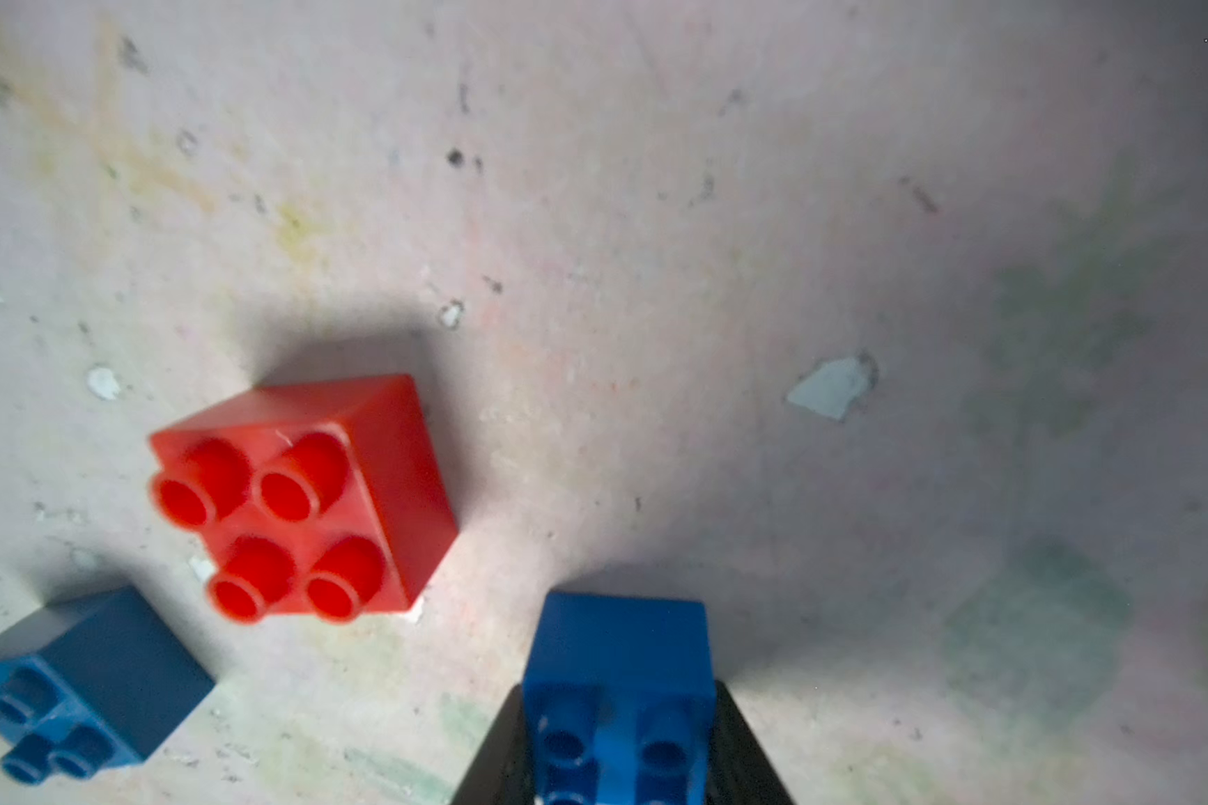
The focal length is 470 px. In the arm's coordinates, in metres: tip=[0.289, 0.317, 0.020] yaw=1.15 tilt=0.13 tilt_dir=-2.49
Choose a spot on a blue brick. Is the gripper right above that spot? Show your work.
Blue brick: at (619, 659)
Where the gripper would land: (609, 698)
Gap right in the image ≈ 0.003 m
Gap up in the image ≈ 0.019 m
Image right, in the arm's axes = (cos(yaw), sin(yaw)) = (cos(1.15), sin(1.15)) = (0.408, 0.913)
Image up, in the arm's axes = (-sin(yaw), cos(yaw)) = (-0.913, 0.408)
Move = gap right * image right + gap up * image up = 0.003 * (0.408, 0.913) + 0.019 * (-0.913, 0.408) = (-0.016, 0.010) m
New position = tip + move = (0.289, 0.317) + (-0.016, 0.010) = (0.273, 0.327) m
Distance to move = sqrt((-0.016)^2 + 0.010^2) = 0.019 m
Lined up (within 0.02 m)? 0.019 < 0.02, so yes
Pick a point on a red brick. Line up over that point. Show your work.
Red brick: at (306, 498)
Where the gripper would land: (609, 698)
Gap right in the image ≈ -0.044 m
Gap up in the image ≈ 0.048 m
Image right, in the arm's axes = (cos(yaw), sin(yaw)) = (cos(1.15), sin(1.15)) = (0.408, 0.913)
Image up, in the arm's axes = (-sin(yaw), cos(yaw)) = (-0.913, 0.408)
Move = gap right * image right + gap up * image up = -0.044 * (0.408, 0.913) + 0.048 * (-0.913, 0.408) = (-0.062, -0.021) m
New position = tip + move = (0.289, 0.317) + (-0.062, -0.021) = (0.227, 0.296) m
Distance to move = sqrt((-0.062)^2 + (-0.021)^2) = 0.065 m
Lined up already (within 0.02 m)? 0.065 >= 0.02, so no
